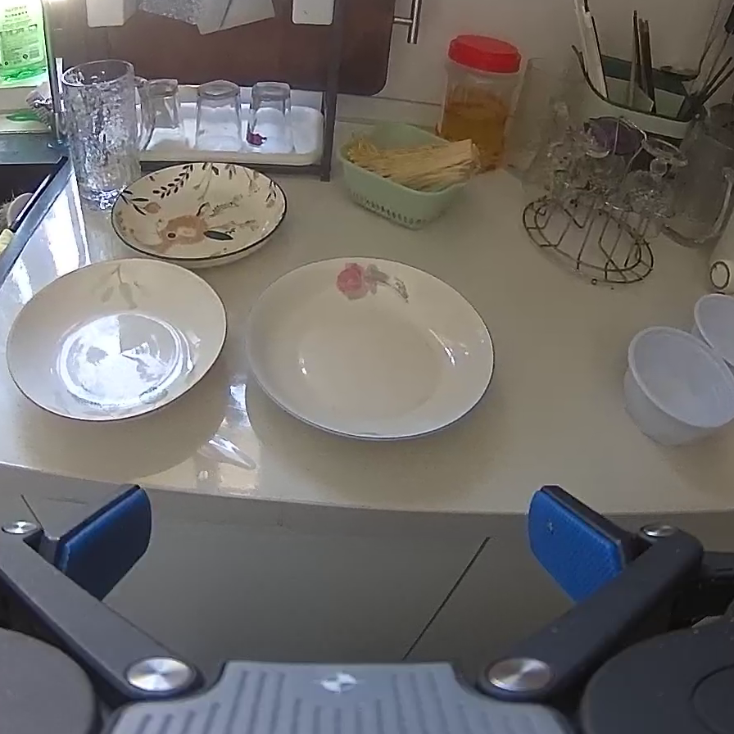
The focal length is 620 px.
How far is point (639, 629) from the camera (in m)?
0.071
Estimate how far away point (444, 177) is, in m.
0.631
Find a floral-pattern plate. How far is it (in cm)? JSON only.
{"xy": [200, 215], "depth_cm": 64.4}
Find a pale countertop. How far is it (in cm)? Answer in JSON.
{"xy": [548, 360], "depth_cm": 54.7}
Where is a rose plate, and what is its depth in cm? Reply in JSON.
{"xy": [372, 350], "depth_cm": 52.9}
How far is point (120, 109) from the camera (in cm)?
57.9
